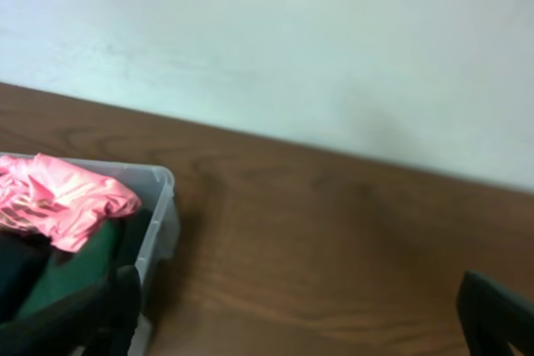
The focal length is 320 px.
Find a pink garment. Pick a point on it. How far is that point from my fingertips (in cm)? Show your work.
Where the fingertips would meet: at (298, 294), depth: about 9.5 cm
Pink garment: at (54, 199), depth: about 44.9 cm
Forward = object depth - fingertip depth = 44.9 - 9.5 = 35.4 cm
Right of the fingertips: about -34.4 cm
Down from the fingertips: about -0.3 cm
Total distance = sqrt(forward^2 + right^2 + down^2) = sqrt(35.4^2 + (-34.4)^2 + (-0.3)^2) = 49.4 cm
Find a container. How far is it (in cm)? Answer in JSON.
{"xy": [148, 179], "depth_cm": 46.9}
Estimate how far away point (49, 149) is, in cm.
63.2
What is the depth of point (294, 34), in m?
0.50
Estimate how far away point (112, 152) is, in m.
0.64
